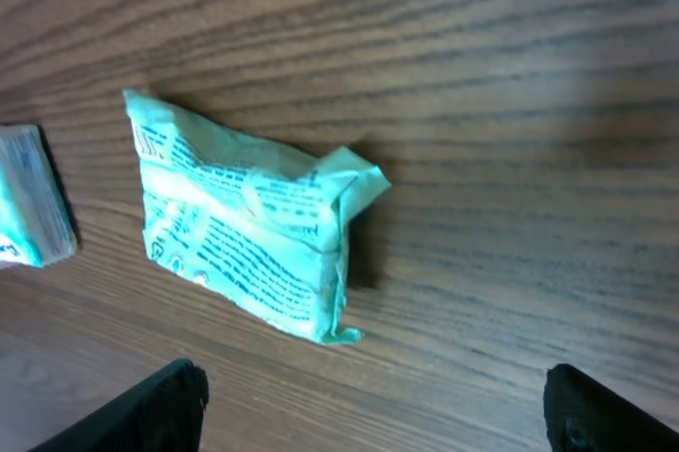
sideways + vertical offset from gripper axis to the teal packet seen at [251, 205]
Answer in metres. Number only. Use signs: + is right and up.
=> [-0.043, +0.018]
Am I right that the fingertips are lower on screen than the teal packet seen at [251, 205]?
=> yes
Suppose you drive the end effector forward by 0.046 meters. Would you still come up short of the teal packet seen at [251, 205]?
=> yes
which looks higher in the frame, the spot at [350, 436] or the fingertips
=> the fingertips
